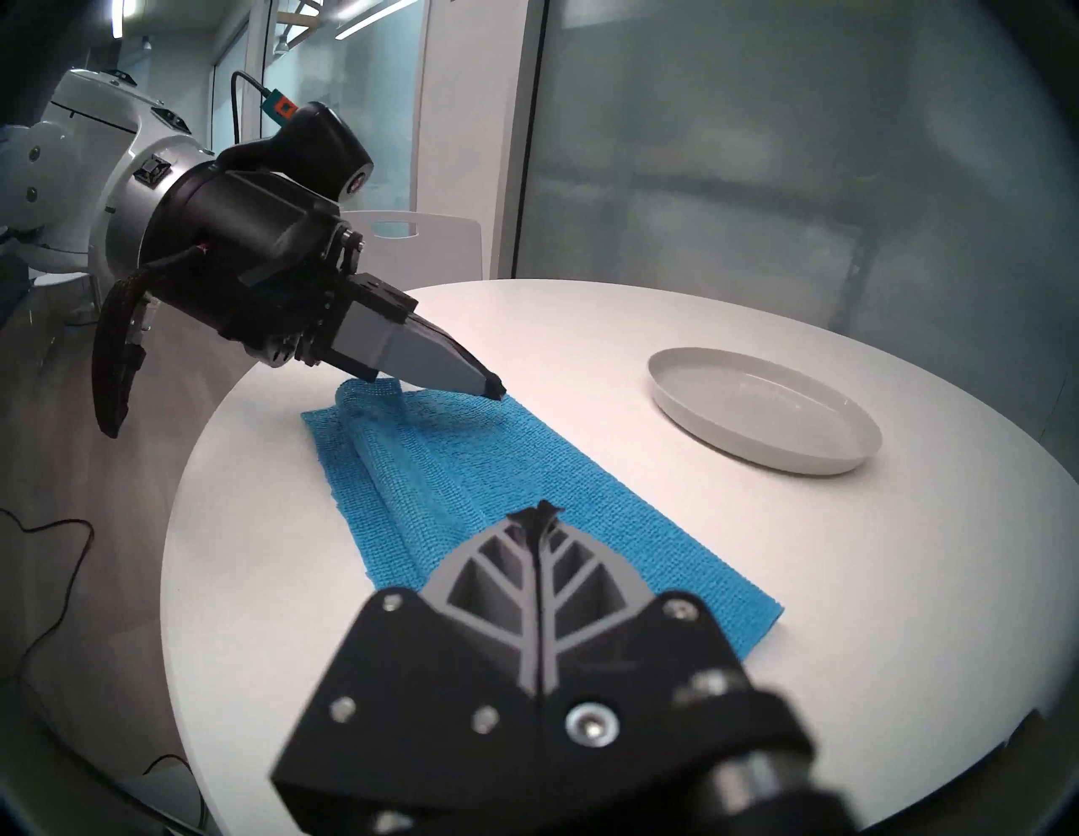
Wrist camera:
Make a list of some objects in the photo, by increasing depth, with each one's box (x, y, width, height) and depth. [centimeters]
- blue cloth: [303, 379, 479, 279]; 18.2 cm
- gray plate: [648, 347, 234, 128]; 32.4 cm
- white chair: [342, 210, 141, 82]; 104.6 cm

